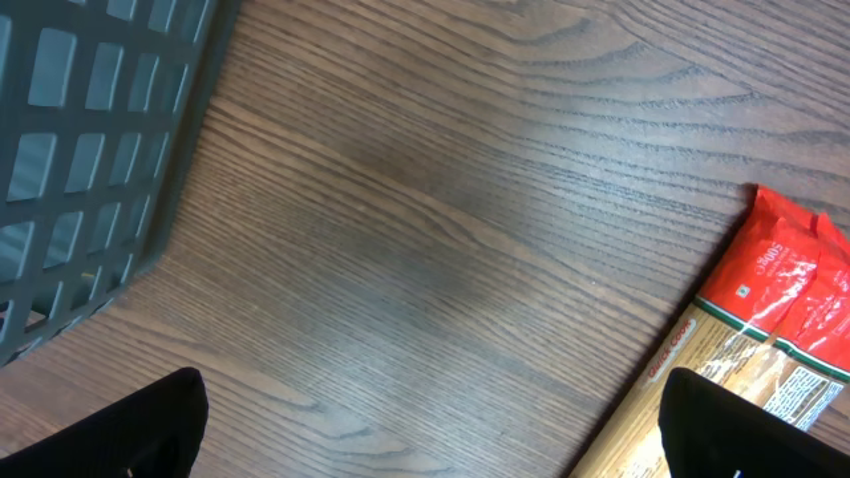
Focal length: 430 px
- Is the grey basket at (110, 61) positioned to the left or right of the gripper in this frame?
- left
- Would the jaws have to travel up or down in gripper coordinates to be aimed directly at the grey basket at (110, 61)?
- up
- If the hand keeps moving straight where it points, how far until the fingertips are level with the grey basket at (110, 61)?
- 0.107 m
